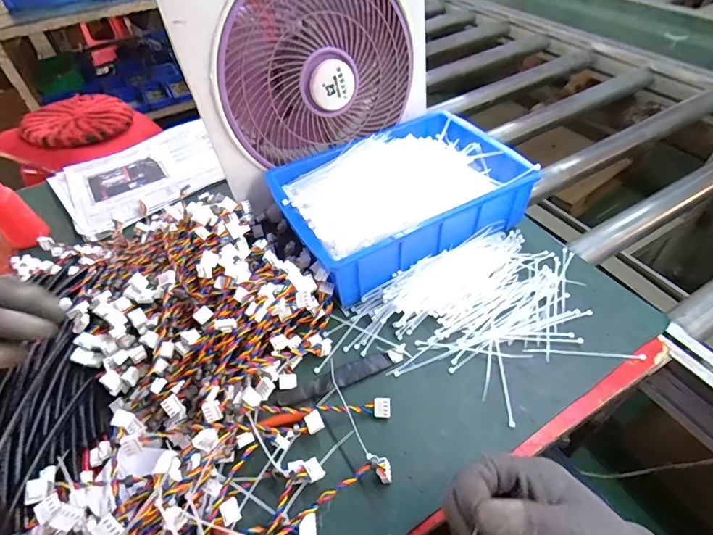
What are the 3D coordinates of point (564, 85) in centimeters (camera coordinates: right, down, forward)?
(98.4, -85.8, 193.1)

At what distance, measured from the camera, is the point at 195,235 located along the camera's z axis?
1.595ft

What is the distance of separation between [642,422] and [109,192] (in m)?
1.177

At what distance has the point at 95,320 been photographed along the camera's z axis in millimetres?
431

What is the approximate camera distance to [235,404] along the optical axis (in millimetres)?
369

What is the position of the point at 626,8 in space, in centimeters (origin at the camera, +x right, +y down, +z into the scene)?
(76.1, -73.1, 115.3)

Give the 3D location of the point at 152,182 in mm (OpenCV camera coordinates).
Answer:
(-340, -142, 681)

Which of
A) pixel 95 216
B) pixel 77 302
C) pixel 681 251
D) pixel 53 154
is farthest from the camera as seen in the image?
pixel 681 251

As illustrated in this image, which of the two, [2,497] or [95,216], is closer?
[2,497]

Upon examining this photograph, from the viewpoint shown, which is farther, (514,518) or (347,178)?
(347,178)

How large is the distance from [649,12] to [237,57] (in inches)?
47.81

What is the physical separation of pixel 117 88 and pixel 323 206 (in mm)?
1954

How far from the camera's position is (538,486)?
0.274 meters

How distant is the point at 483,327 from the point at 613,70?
913 mm

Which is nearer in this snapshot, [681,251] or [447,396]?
[447,396]

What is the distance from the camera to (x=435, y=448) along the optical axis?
0.376 m

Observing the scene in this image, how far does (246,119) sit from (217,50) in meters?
0.080

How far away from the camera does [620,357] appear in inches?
16.56

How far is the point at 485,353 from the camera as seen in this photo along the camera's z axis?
1.399ft

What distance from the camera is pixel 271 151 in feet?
1.754

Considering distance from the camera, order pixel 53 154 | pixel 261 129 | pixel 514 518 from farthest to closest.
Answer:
1. pixel 53 154
2. pixel 261 129
3. pixel 514 518

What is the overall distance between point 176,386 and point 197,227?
0.615 ft

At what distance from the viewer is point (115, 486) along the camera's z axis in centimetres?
33.6
